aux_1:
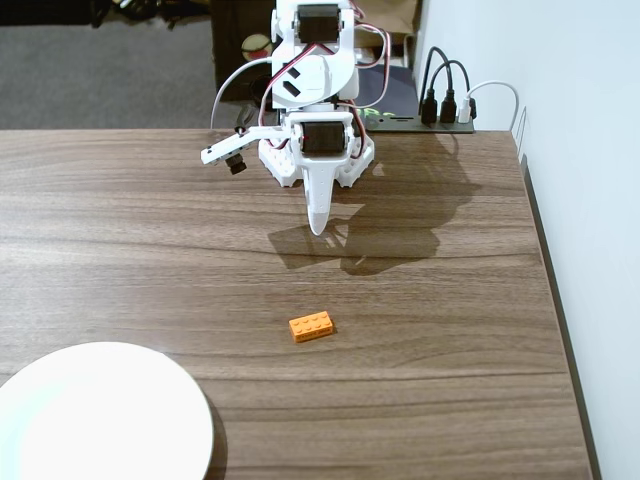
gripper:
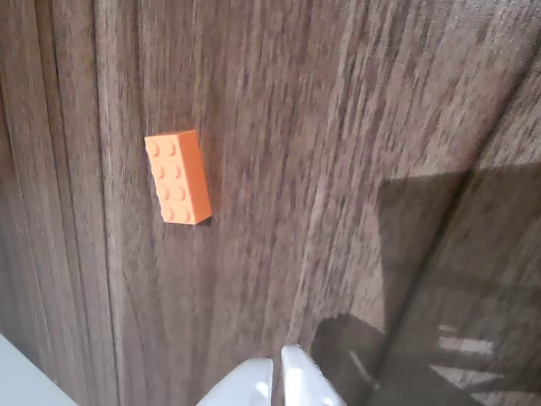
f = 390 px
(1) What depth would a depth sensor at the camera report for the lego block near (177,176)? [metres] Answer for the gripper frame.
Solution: 0.142 meters or so.
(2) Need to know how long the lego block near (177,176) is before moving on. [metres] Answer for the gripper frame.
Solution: Best guess, 0.034 meters.
